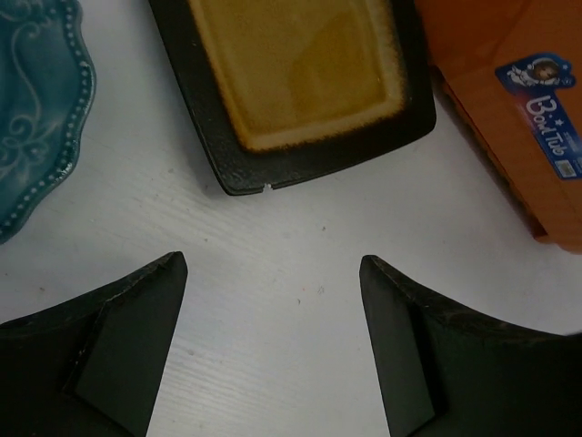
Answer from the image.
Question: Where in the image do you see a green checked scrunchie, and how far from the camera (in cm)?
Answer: I can't spot any green checked scrunchie.

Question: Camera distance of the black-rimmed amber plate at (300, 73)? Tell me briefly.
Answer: It's about 24.7 centimetres away.

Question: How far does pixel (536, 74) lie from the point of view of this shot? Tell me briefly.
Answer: Close to 24.1 centimetres.

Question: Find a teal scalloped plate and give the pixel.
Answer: (36, 90)

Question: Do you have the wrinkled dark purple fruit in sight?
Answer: no

